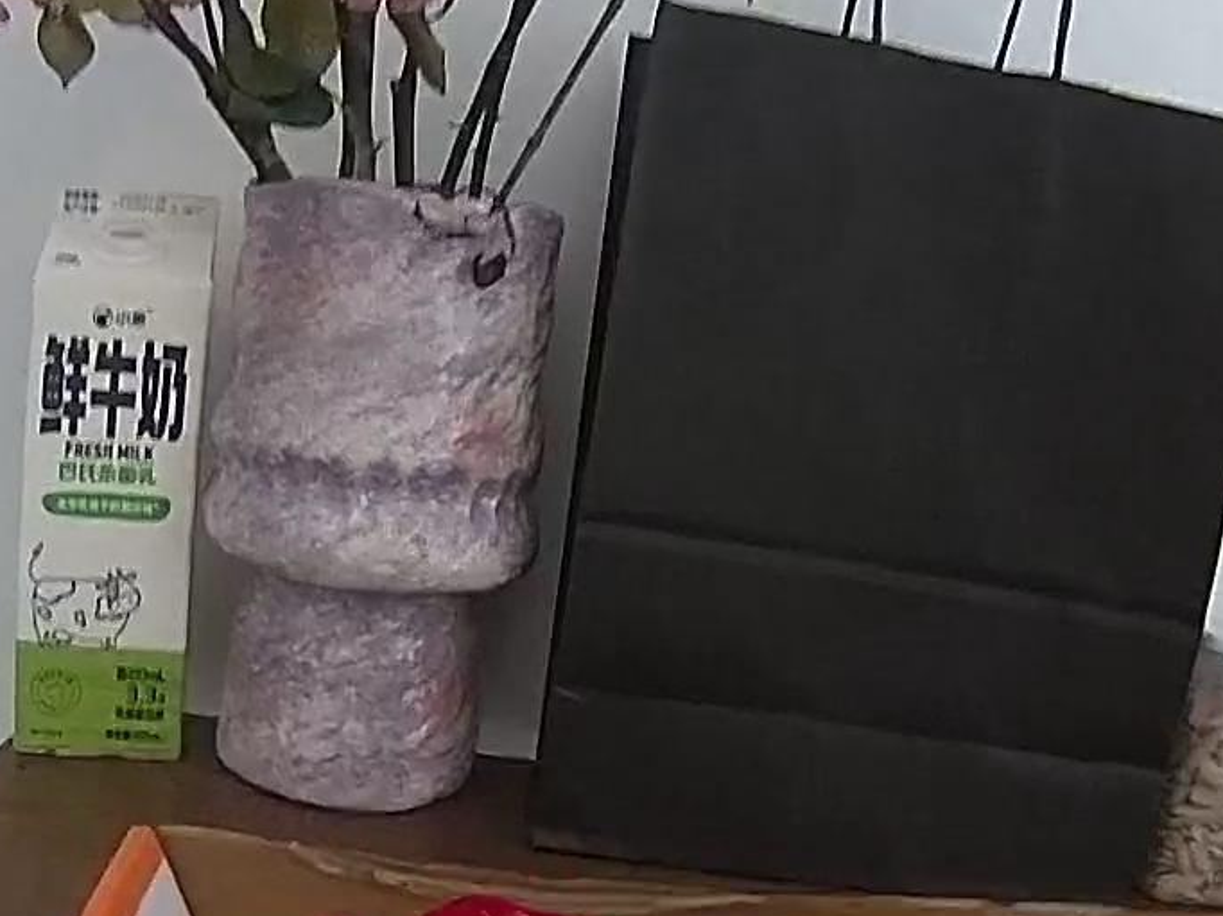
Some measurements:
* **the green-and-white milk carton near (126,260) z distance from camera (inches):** 19.5
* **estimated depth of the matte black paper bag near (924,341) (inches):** 18.5
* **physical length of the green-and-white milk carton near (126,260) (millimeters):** 232
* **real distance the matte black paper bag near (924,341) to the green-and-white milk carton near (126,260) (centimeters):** 30.6
